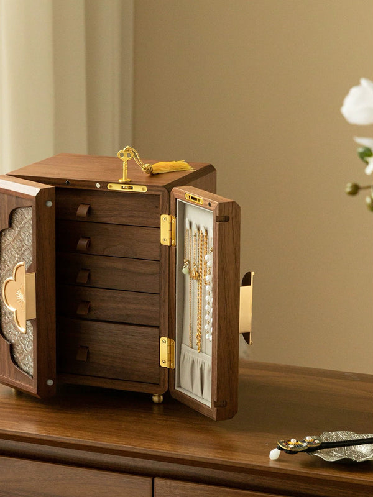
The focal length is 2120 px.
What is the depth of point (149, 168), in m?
2.679
